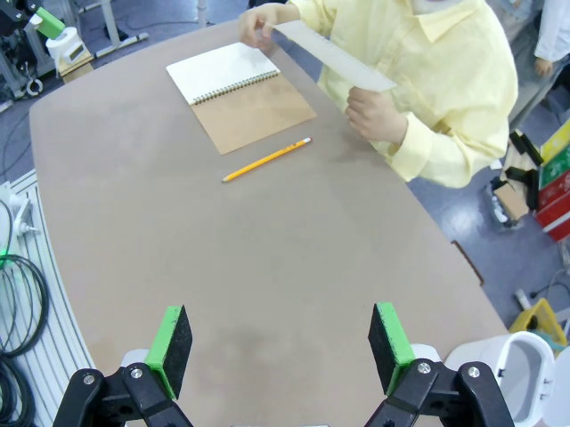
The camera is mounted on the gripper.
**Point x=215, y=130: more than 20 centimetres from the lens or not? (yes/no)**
yes

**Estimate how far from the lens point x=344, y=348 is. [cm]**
roughly 43.4 centimetres

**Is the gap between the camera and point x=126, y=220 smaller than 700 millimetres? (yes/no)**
yes

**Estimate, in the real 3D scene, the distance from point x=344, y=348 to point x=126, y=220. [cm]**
roughly 38.4 centimetres

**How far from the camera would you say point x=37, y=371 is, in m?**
roughly 0.457 metres

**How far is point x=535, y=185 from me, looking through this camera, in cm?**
roughly 175.3 centimetres

